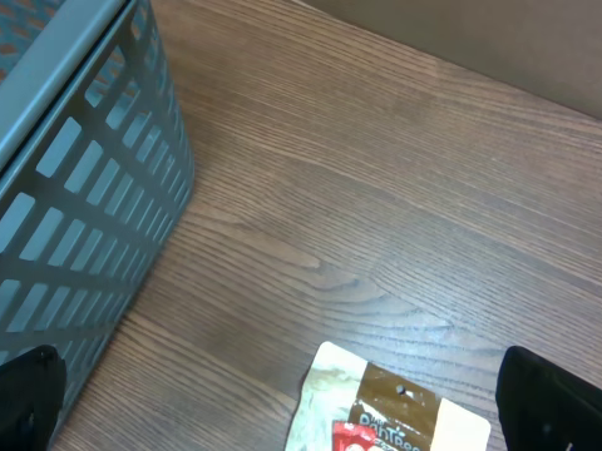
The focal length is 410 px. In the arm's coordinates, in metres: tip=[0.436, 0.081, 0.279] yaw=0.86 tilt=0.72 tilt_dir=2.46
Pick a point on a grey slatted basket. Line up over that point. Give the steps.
Grey slatted basket: pixel (28, 232)
Going straight down, the gripper lands at: (281, 346)
Offset right in the picture ≈ -0.108 m
Offset up in the picture ≈ 0.050 m
Picture right, in the arm's axes = (cos(yaw), sin(yaw)) = (cos(0.86), sin(0.86)) = (0.652, 0.758)
Picture up, in the arm's axes = (-sin(yaw), cos(yaw)) = (-0.758, 0.652)
Move = offset right × picture right + offset up × picture up = -0.108 × (0.652, 0.758) + 0.050 × (-0.758, 0.652) = (-0.108, -0.049) m
New position = tip + move = (0.436, 0.081) + (-0.108, -0.049) = (0.328, 0.032) m
Distance to move = √((-0.108)² + (-0.049)²) = 0.119 m
Lined up to begin with (within 0.02 m)? 0.119 ≥ 0.02, so no
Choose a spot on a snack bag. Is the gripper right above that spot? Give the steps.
Snack bag: pixel (359, 395)
Going straight down, the gripper lands at: (281, 346)
Offset right in the picture ≈ 0.067 m
Offset up in the picture ≈ -0.040 m
Picture right, in the arm's axes = (cos(yaw), sin(yaw)) = (cos(0.86), sin(0.86)) = (0.652, 0.758)
Picture up, in the arm's axes = (-sin(yaw), cos(yaw)) = (-0.758, 0.652)
Move = offset right × picture right + offset up × picture up = 0.067 × (0.652, 0.758) + (-0.040) × (-0.758, 0.652) = (0.074, 0.025) m
New position = tip + move = (0.436, 0.081) + (0.074, 0.025) = (0.510, 0.106) m
Distance to move = √(0.074² + 0.025²) = 0.078 m
Lined up (within 0.02 m)? 0.078 ≥ 0.02, so no
